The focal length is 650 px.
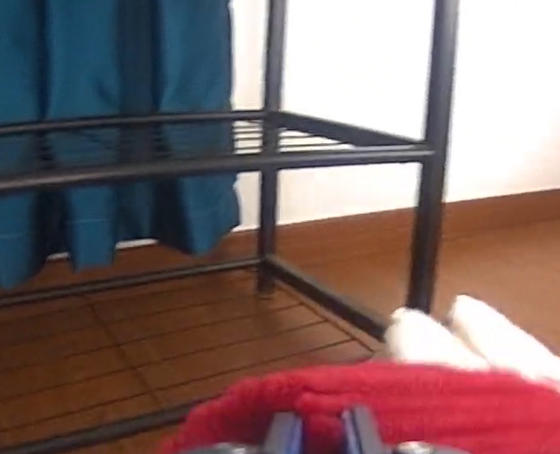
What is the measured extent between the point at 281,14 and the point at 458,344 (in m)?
0.471

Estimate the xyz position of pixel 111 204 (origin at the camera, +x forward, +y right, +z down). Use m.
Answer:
(0.730, -0.196, -0.028)

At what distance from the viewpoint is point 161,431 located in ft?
1.845

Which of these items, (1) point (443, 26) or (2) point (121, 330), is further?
(2) point (121, 330)

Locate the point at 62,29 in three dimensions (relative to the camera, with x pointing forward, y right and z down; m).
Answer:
(0.672, -0.246, -0.224)

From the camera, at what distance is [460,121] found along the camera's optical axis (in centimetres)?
116.3

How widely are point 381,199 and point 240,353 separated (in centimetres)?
51.5

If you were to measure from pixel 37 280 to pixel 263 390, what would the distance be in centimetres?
66.5

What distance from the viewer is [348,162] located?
0.529m

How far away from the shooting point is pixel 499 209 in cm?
126.5

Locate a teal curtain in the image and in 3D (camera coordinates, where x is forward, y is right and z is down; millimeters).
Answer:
(12, 42), at (651, -298, -207)

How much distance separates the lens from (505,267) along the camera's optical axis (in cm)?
104.7

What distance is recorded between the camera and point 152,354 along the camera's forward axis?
2.152 ft

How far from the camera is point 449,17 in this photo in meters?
0.540

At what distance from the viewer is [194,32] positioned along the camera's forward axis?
0.770 m

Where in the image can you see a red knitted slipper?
(400,405)

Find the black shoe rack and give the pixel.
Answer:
[37, 165]

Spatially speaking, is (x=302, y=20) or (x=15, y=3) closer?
(x=15, y=3)

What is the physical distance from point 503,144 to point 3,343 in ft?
3.311

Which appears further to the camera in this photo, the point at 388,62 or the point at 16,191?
the point at 388,62
